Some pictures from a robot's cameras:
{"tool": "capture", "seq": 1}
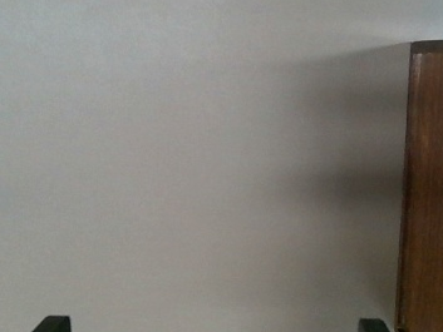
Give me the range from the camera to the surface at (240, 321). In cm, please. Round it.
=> approx. 60cm
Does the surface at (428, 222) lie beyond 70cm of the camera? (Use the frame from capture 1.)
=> nope
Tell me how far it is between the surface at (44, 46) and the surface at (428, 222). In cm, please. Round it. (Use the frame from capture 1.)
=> approx. 44cm
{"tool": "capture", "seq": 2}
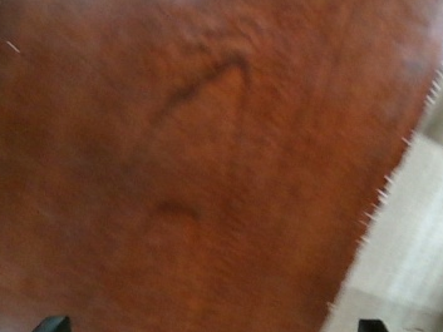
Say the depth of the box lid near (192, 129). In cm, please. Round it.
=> approx. 27cm
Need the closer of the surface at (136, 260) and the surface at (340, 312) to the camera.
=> the surface at (136, 260)
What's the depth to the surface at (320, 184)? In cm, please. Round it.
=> approx. 26cm
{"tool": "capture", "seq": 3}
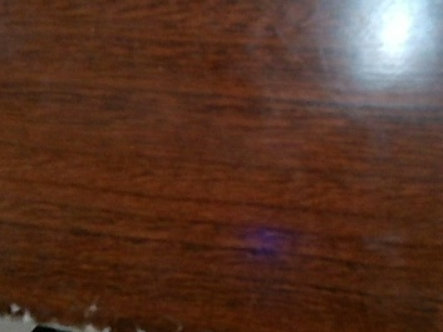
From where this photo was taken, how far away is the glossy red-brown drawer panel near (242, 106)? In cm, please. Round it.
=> approx. 10cm
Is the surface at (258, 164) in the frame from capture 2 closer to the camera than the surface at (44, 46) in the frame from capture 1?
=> yep
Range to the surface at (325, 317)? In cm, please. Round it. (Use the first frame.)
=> approx. 59cm
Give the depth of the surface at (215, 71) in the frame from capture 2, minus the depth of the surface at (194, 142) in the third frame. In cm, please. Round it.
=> 15cm
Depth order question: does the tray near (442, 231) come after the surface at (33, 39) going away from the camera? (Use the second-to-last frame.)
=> yep
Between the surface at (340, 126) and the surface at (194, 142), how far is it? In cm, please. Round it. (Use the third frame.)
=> approx. 3cm
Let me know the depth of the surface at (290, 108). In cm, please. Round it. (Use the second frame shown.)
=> approx. 26cm
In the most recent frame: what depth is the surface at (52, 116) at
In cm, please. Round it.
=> approx. 11cm
